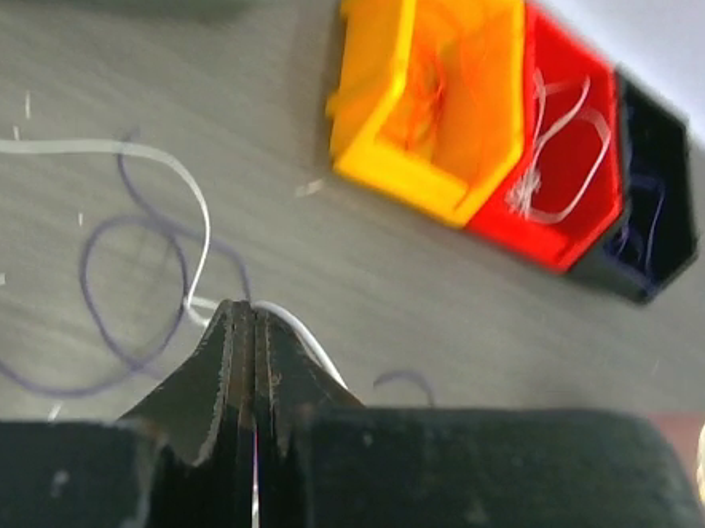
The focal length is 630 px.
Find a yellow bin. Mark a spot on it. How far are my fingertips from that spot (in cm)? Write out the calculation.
Where the fingertips would meet: at (252, 319), depth ≈ 14.9 cm
Yellow bin: at (426, 107), depth ≈ 50.1 cm
Forward = object depth − fingertip depth = 50.1 − 14.9 = 35.2 cm
Right of the fingertips ≈ 13.2 cm
Down from the fingertips ≈ -12.7 cm
Straight-line distance = √(forward² + right² + down²) = √(35.2² + 13.2² + (-12.7)²) = 39.7 cm
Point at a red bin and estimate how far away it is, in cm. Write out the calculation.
Location: (557, 200)
Edges: (533, 261), (589, 49)
Apparent size = √((589 − 533)² + (261 − 49)²) = 219 px
Physical size ≈ 18.3 cm
Depth = focal length × physical size / apparent size = 630 × 18.3 / 219 = 52.6 cm
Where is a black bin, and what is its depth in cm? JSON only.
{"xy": [645, 251], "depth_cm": 57.3}
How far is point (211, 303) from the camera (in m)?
0.371
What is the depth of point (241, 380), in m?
0.095
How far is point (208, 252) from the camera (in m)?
0.376
